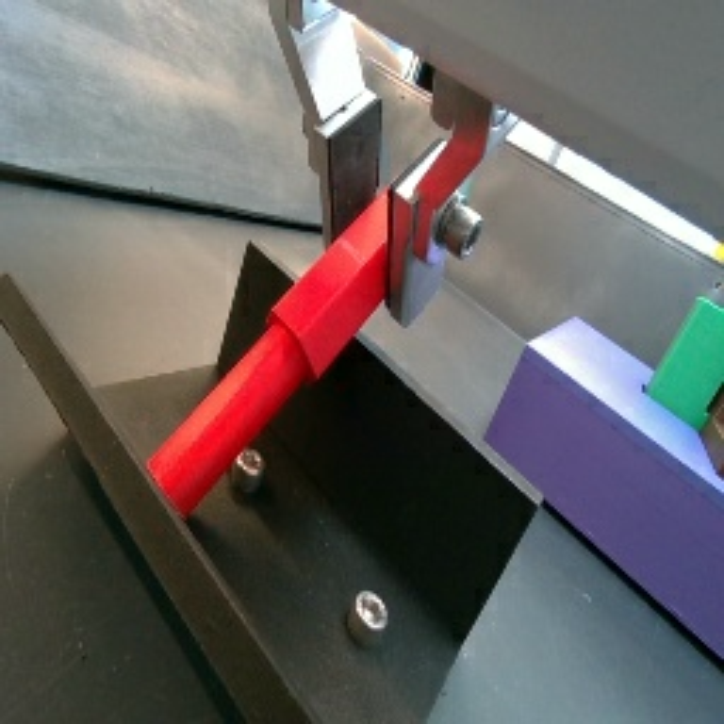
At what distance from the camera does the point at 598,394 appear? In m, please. 0.223 m
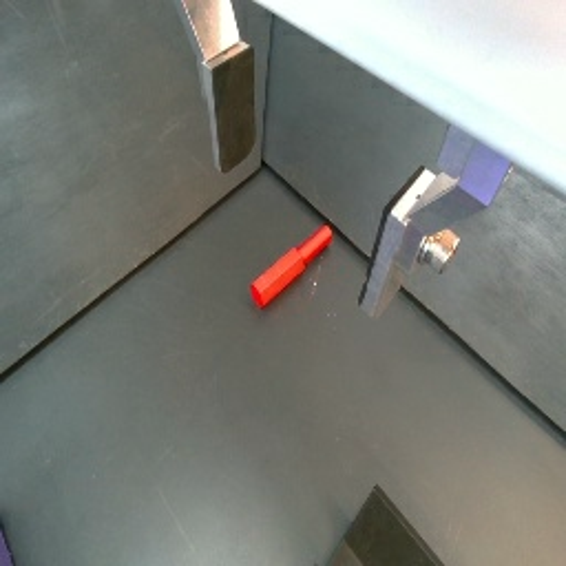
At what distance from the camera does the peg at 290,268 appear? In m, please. 0.346 m
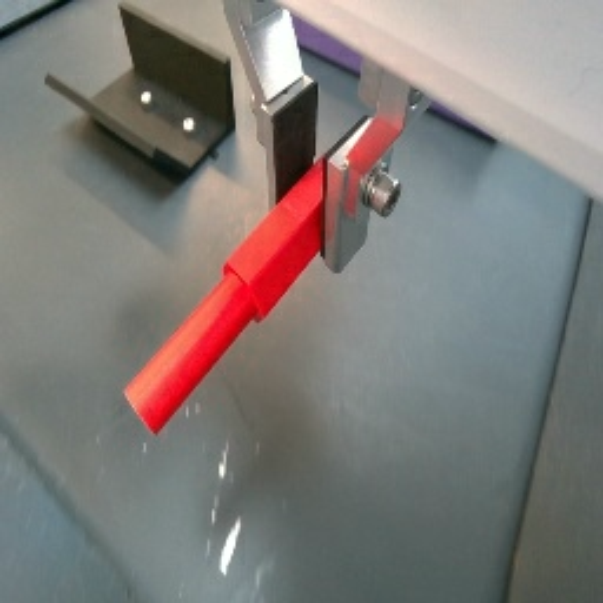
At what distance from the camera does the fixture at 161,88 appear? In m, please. 0.333 m
